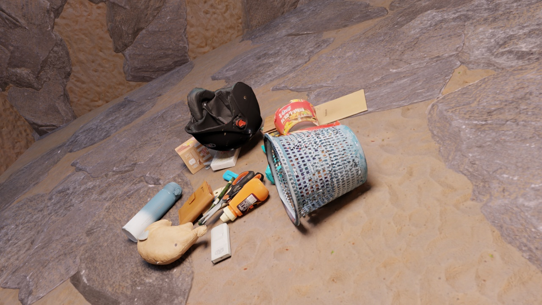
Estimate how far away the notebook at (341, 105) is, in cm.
130.0
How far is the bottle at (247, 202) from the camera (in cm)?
105.5
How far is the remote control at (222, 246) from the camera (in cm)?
98.8
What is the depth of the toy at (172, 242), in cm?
103.3
